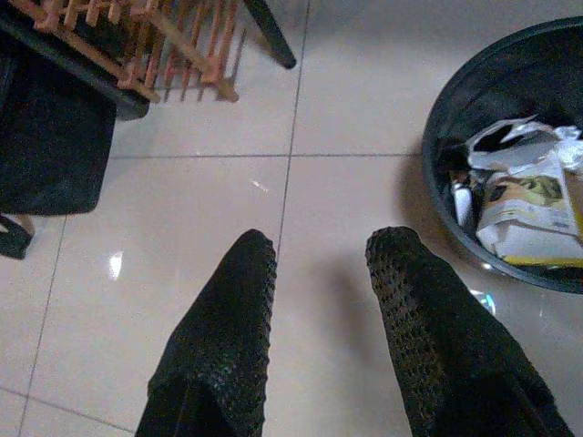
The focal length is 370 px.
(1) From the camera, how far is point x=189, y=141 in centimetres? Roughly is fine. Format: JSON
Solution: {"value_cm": 77}
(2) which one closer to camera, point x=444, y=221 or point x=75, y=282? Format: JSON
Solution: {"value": "point x=444, y=221"}
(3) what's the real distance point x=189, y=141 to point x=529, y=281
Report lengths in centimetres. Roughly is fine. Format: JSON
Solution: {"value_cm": 66}
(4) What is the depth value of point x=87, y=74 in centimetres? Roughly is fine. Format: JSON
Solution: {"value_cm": 68}
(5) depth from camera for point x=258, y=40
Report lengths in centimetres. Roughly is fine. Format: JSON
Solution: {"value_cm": 76}
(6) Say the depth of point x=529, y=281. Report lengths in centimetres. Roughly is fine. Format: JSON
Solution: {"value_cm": 32}
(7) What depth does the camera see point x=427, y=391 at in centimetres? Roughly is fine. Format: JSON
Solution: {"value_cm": 7}
